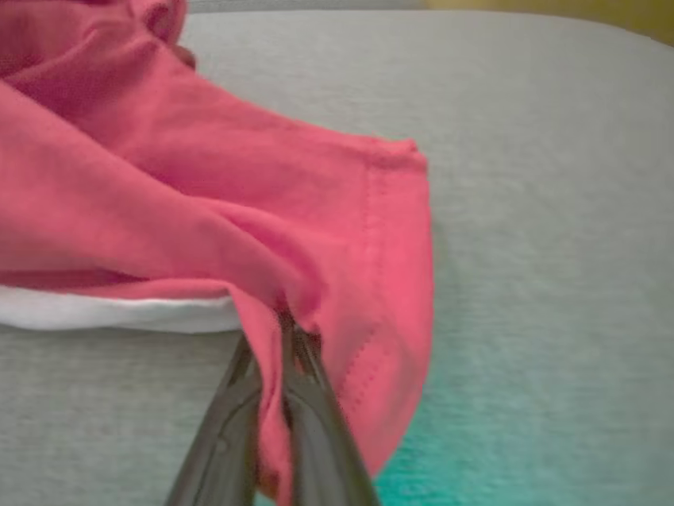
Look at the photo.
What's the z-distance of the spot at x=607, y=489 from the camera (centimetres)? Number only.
10.0
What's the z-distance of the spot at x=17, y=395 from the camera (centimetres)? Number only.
8.7
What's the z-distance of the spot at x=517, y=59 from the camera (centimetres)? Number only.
26.4
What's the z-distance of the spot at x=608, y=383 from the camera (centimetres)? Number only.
11.8
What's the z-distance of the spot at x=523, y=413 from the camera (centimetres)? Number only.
10.8
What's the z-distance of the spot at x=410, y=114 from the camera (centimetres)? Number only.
19.8
